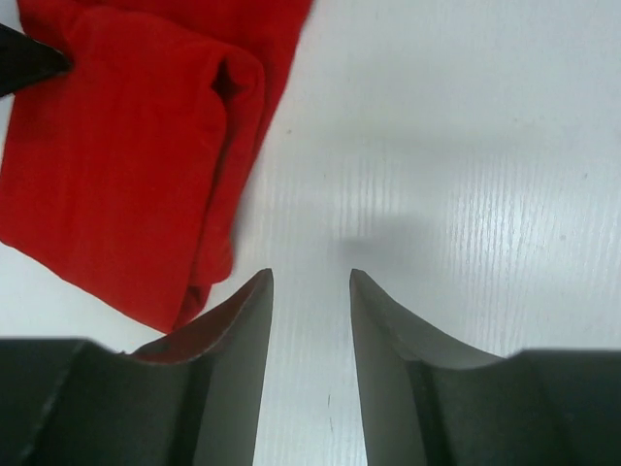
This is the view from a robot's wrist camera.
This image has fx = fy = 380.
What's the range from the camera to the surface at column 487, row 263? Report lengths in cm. 21 cm
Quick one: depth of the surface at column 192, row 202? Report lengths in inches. 8 in
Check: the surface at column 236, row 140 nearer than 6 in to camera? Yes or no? no
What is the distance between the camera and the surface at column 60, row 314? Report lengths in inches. 12 in
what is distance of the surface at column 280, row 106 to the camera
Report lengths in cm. 23 cm
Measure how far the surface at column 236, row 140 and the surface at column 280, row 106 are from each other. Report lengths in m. 0.04 m
